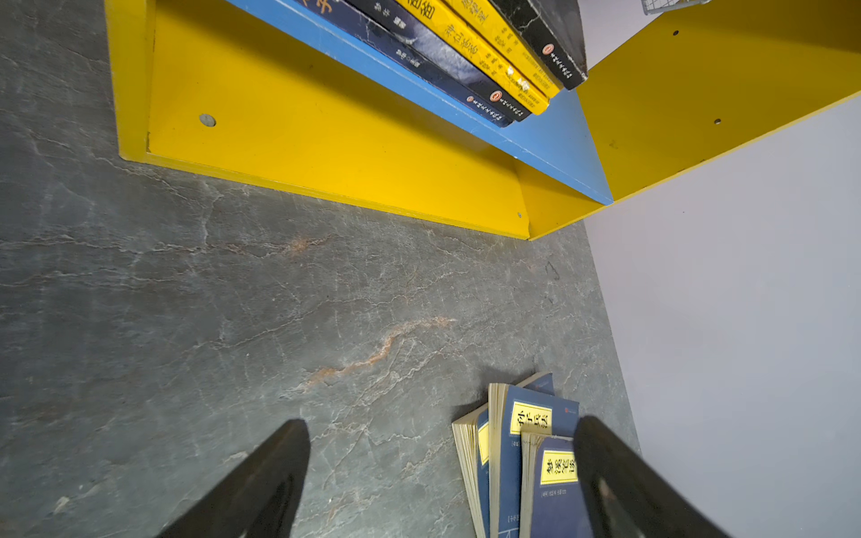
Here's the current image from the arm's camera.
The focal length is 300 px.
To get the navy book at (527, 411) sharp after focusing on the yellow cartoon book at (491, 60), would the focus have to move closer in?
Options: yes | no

no

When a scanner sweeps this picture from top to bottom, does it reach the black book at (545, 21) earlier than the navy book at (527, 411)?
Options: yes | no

yes

